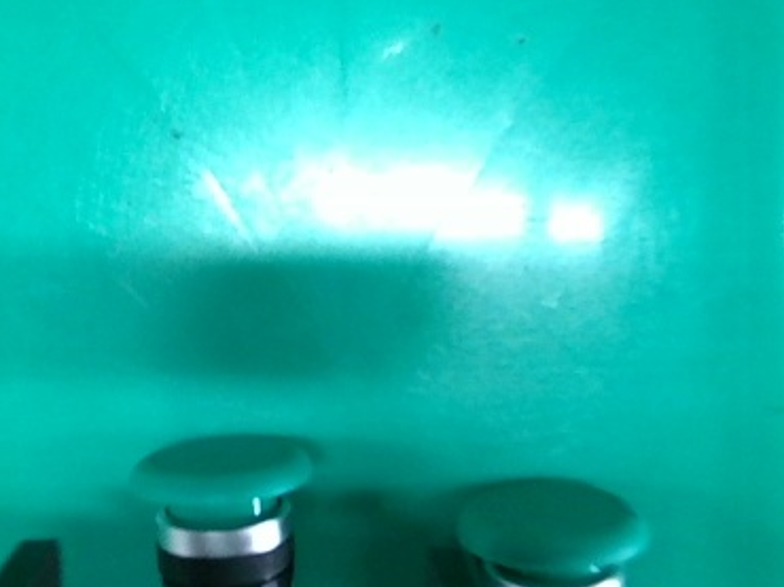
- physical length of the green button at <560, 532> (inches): 1.6
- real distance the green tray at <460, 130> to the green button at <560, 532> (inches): 3.6
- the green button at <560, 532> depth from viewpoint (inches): 6.9
